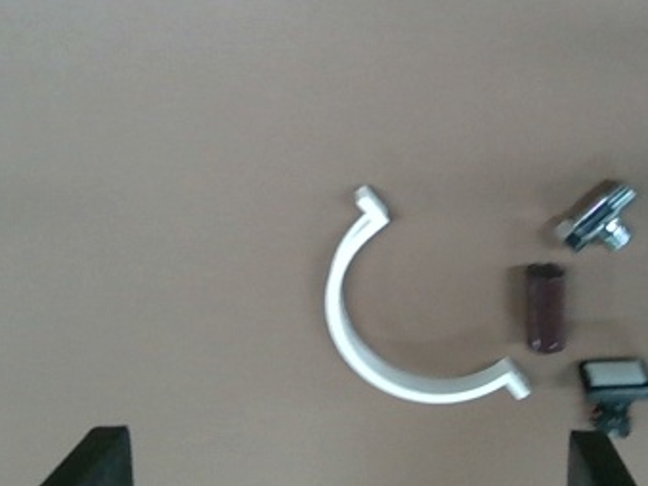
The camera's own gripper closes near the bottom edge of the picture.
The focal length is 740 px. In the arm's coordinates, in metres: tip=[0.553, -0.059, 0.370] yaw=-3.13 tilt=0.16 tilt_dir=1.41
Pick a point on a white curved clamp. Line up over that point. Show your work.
White curved clamp: at (421, 389)
Going straight down, the gripper lands at: (395, 149)
Gap right in the image ≈ 0.016 m
Gap up in the image ≈ -0.185 m
Image right, in the arm's axes = (cos(yaw), sin(yaw)) = (cos(-3.13), sin(-3.13)) = (-1.000, -0.012)
Image up, in the arm's axes = (-sin(yaw), cos(yaw)) = (0.012, -1.000)
Move = gap right × image right + gap up × image up = 0.016 × (-1.000, -0.012) + (-0.185) × (0.012, -1.000) = (-0.018, 0.185) m
New position = tip + move = (0.553, -0.059) + (-0.018, 0.185) = (0.535, 0.126) m
Length of the move = √((-0.018)² + 0.185²) = 0.186 m
Lined up before moving (within 0.02 m)? 0.186 ≥ 0.02, so no
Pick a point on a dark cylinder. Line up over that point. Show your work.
Dark cylinder: at (545, 278)
Going straight down, the gripper lands at: (395, 149)
Gap right in the image ≈ 0.106 m
Gap up in the image ≈ -0.092 m
Image right, in the arm's axes = (cos(yaw), sin(yaw)) = (cos(-3.13), sin(-3.13)) = (-1.000, -0.012)
Image up, in the arm's axes = (-sin(yaw), cos(yaw)) = (0.012, -1.000)
Move = gap right × image right + gap up × image up = 0.106 × (-1.000, -0.012) + (-0.092) × (0.012, -1.000) = (-0.107, 0.091) m
New position = tip + move = (0.553, -0.059) + (-0.107, 0.091) = (0.446, 0.032) m
Length of the move = √((-0.107)² + 0.091²) = 0.140 m
Lined up before moving (within 0.02 m)? 0.140 ≥ 0.02, so no
